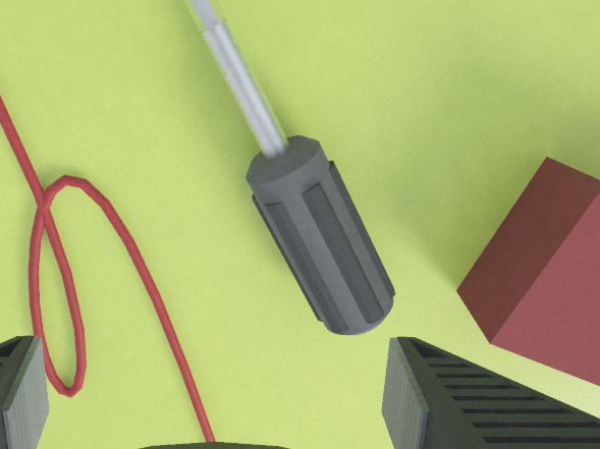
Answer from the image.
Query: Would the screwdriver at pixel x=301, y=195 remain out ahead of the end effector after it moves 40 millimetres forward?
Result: yes
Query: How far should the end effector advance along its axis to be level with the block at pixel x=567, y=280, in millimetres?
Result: approx. 66 millimetres
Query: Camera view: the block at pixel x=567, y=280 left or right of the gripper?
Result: right
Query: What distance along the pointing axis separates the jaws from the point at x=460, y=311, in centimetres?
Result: approx. 9.8 centimetres
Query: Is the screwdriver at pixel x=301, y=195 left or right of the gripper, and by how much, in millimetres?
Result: right 24 millimetres
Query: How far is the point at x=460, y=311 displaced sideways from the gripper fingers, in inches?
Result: right 3.4 inches
